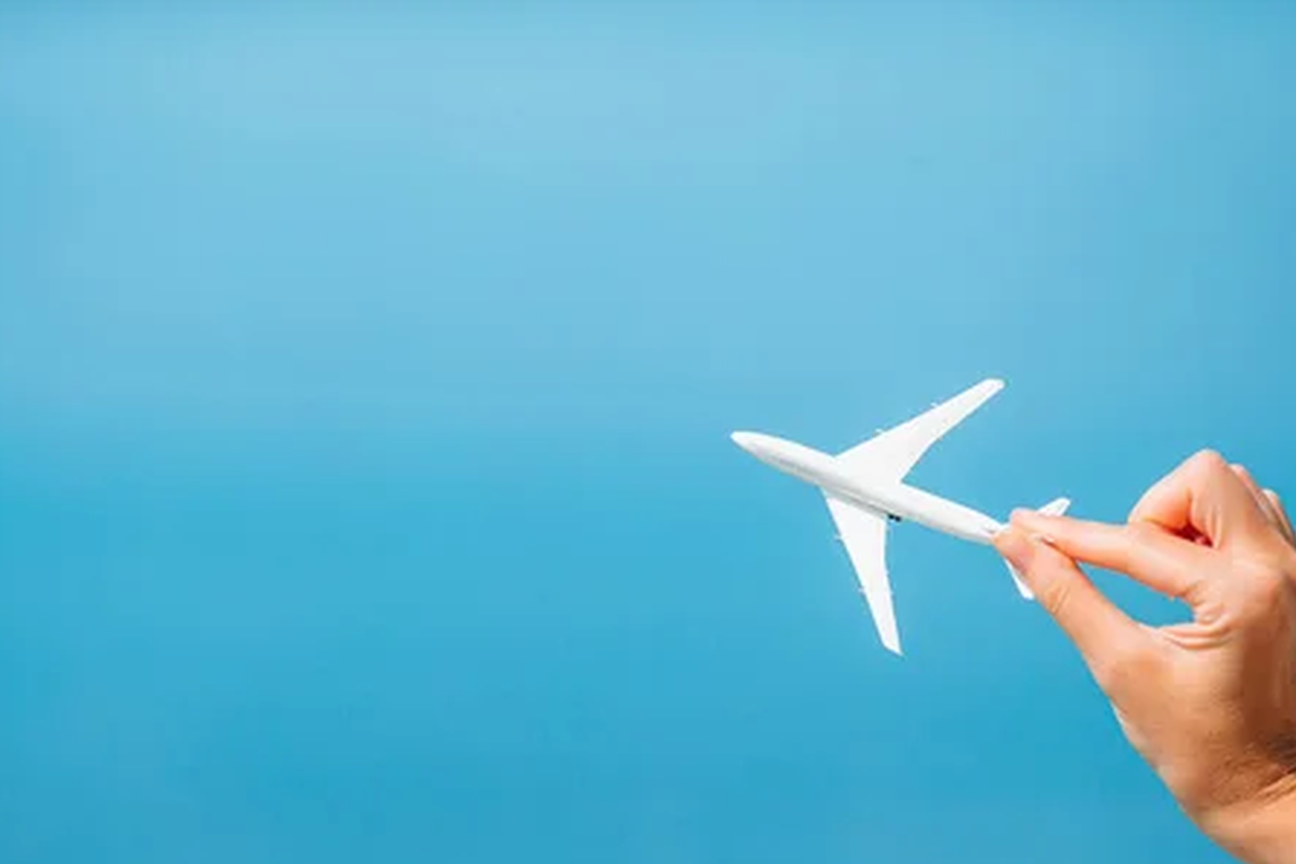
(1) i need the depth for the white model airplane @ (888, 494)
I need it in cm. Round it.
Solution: Roughly 67 cm.
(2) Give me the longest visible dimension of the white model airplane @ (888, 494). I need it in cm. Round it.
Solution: Roughly 12 cm.
